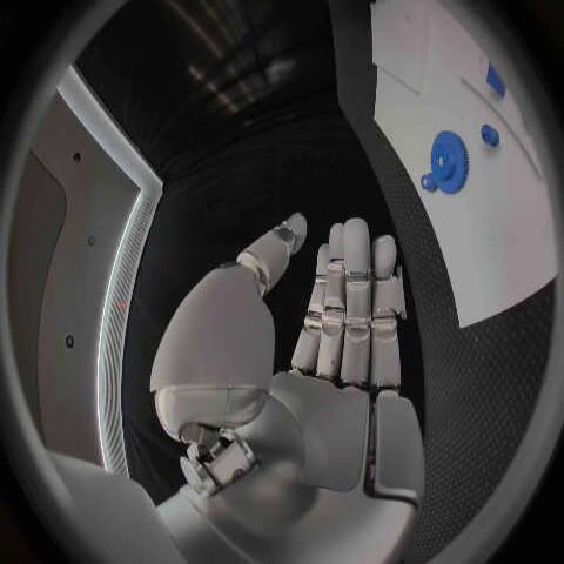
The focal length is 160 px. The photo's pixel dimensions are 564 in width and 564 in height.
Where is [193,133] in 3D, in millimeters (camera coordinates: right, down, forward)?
(-746, -973, 947)

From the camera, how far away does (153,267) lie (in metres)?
0.973

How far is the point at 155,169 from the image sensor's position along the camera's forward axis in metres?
1.075

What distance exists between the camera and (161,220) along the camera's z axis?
3.650 feet

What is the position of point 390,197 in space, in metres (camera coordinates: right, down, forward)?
(0.242, -0.154, 0.296)

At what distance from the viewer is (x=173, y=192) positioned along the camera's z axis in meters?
1.175

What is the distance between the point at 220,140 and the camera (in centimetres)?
106.1

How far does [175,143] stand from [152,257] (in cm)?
80.0

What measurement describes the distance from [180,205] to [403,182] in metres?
1.367

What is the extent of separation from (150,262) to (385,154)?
1.502 m

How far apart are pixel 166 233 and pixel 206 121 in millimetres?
773

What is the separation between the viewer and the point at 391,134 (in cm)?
21.3

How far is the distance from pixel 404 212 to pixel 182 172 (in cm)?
171.4

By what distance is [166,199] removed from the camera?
1.202 meters

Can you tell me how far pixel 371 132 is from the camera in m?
0.298

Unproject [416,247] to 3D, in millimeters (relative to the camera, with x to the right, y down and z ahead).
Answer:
(236, -50, 224)

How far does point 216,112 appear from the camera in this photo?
2.853ft

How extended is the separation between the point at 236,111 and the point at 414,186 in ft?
4.260
